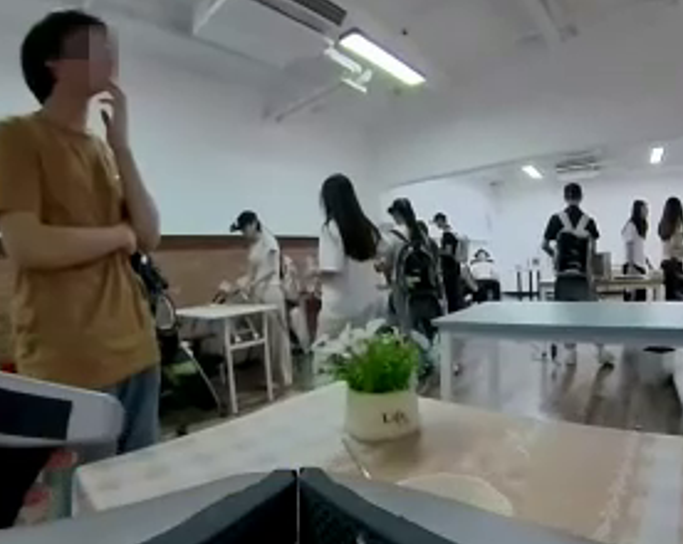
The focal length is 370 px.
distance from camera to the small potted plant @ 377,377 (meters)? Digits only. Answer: 0.53
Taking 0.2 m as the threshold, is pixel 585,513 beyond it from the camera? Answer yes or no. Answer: yes
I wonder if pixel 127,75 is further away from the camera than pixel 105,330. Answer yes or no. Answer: yes
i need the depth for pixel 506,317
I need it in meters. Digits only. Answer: 1.58
